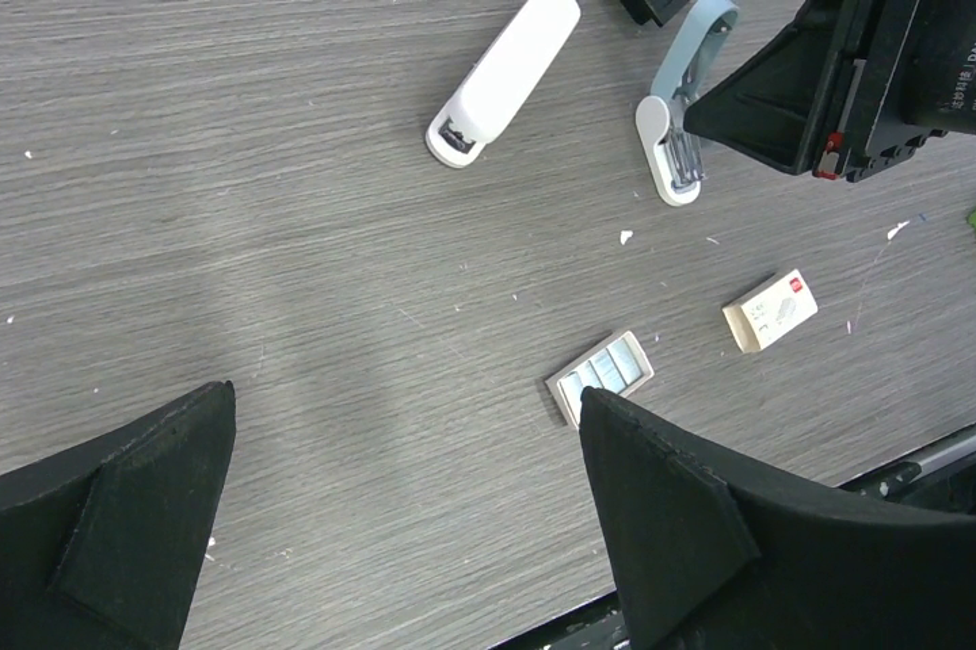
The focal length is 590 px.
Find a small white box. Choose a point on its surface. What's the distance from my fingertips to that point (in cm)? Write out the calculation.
Where the fingertips would meet: at (406, 399), depth: about 14.9 cm
Small white box: at (765, 314), depth: about 35.2 cm
Forward = object depth - fingertip depth = 35.2 - 14.9 = 20.3 cm
Right of the fingertips: about 21.4 cm
Down from the fingertips: about -2.6 cm
Total distance = sqrt(forward^2 + right^2 + down^2) = sqrt(20.3^2 + 21.4^2 + (-2.6)^2) = 29.6 cm
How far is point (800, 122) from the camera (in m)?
0.267
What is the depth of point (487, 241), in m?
0.317
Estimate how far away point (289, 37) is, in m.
0.293
